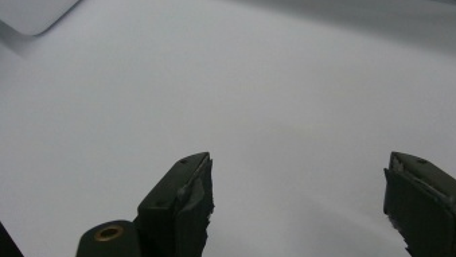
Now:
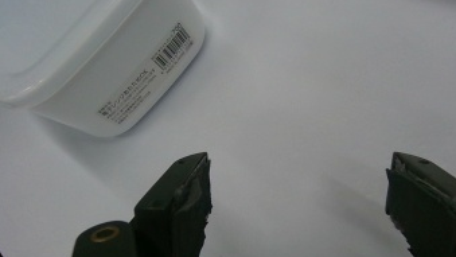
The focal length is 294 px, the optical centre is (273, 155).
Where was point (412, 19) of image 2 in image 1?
[401, 63]
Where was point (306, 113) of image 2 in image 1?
[311, 144]
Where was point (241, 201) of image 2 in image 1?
[255, 222]
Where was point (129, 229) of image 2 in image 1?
on the gripper
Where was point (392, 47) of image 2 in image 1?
[384, 87]
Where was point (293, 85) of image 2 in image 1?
[300, 119]
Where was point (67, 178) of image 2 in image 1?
[98, 203]
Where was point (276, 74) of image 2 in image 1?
[284, 110]
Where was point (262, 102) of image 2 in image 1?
[273, 135]
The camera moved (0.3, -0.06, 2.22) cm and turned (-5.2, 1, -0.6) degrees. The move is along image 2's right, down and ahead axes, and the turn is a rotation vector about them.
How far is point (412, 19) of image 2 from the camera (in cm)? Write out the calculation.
In image 1: (401, 63)
Lens distortion: small
With the camera's turn undone = (401, 63) rotated by (5.2, -1, 0.6) degrees = (400, 35)
Shift in y = 35 - 19 = 16 px
Pixels from centre = 35 - 155 = -120 px
Depth = (focal length * move down - pixels from centre * move ahead) / shift = (294 * (-0.06) - (-120) * 2.22) / 16 = (-17.64 - (-266.4)) / 16 = 248.76 / 16 = 15.5 cm
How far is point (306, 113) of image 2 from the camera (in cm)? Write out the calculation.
In image 1: (311, 144)
Lens distortion: small
With the camera's turn undone = (311, 144) rotated by (5.2, -1, 0.6) degrees = (306, 118)
Shift in y = 118 - 113 = 5 px, too small to triangulate
Depth by eye: about 16.0 cm
